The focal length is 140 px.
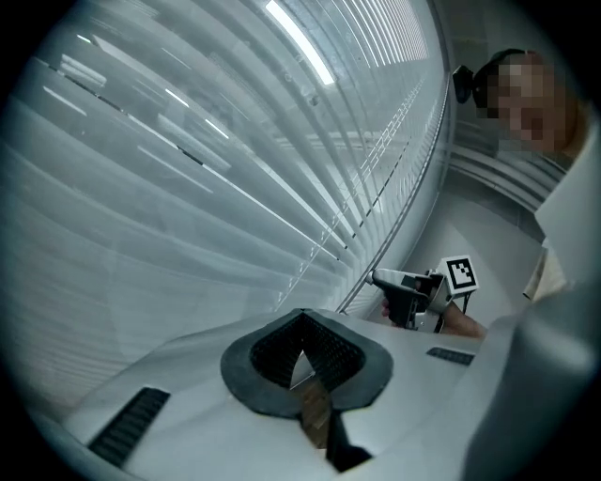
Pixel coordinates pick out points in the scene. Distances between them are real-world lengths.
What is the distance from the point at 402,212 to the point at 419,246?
1.245 m

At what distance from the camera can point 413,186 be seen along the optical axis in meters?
0.275

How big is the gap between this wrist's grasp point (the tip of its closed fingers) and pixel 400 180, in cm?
28.8

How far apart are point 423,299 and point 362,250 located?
0.463 ft

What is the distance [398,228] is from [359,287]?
0.156 meters

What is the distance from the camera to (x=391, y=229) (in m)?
0.281

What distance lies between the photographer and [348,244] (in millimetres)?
208

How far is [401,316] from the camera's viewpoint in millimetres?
213

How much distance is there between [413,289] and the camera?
0.197 meters

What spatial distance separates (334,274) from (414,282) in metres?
0.144

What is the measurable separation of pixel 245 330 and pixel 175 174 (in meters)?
0.160

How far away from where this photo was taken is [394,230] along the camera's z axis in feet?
0.906

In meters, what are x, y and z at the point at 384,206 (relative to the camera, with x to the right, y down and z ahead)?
(0.151, -0.062, 0.231)

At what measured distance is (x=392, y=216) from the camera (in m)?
0.267

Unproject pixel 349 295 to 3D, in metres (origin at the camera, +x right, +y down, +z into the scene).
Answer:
(0.104, 0.117, 0.280)

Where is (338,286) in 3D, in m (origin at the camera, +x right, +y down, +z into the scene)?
(0.071, 0.086, 0.255)

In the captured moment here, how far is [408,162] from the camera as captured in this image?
9.07 inches

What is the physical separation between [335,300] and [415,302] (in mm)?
151

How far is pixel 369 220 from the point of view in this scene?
0.218 meters
